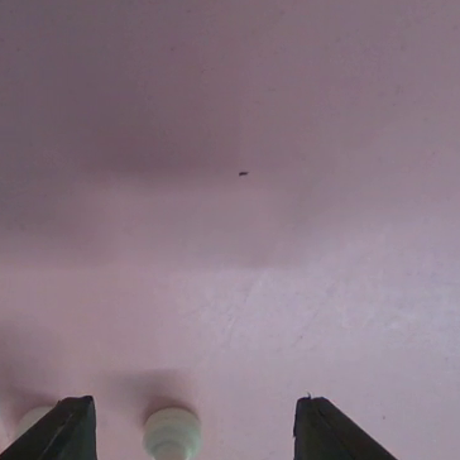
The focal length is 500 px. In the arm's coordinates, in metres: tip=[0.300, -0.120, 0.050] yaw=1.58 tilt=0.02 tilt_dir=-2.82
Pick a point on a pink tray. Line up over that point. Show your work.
Pink tray: at (60, 109)
Spot straight below the gripper: (198, 327)
Offset right in the image ~ -0.029 m
Offset up in the image ~ 0.055 m
Image right, in the arm's axes = (cos(yaw), sin(yaw)) = (cos(1.58), sin(1.58)) = (-0.009, 1.000)
Image up, in the arm's axes = (-sin(yaw), cos(yaw)) = (-1.000, -0.009)
Move = offset right * image right + offset up * image up = -0.029 * (-0.009, 1.000) + 0.055 * (-1.000, -0.009) = (-0.055, -0.029) m
New position = tip + move = (0.300, -0.120) + (-0.055, -0.029) = (0.245, -0.149) m
Length of the move = sqrt((-0.055)**2 + (-0.029)**2) = 0.062 m
Already lined up (within 0.02 m)? 0.062 >= 0.02, so no
